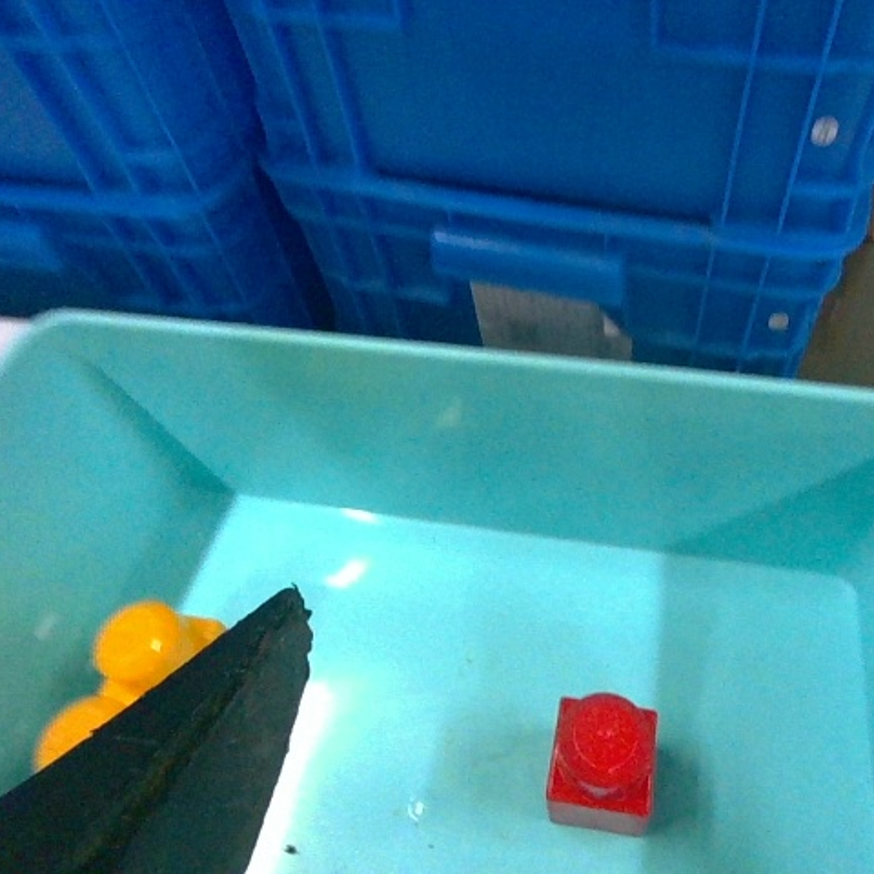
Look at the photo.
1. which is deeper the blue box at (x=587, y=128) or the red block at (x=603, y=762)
blue box
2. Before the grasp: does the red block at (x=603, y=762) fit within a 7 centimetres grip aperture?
Yes.
